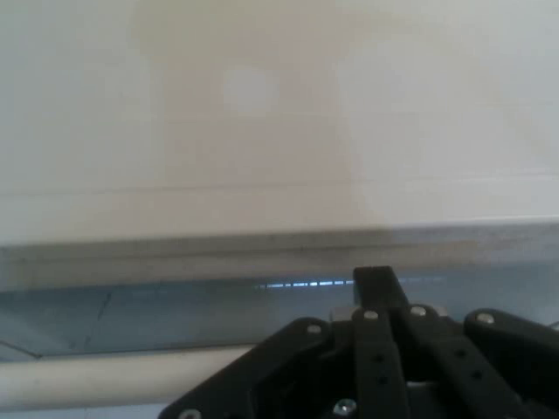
Question: How far is point (x=443, y=88) located from point (x=179, y=278)? Give it in centimetres. Number only.
Answer: 14.3

Question: Give the 3D distance separating point (x=86, y=147) and point (x=331, y=177). Give it in centimetres. Number only.
Answer: 10.0

Question: what is distance between point (x=532, y=228) and point (x=244, y=17)
Give it in centimetres. Number only.
Answer: 15.7

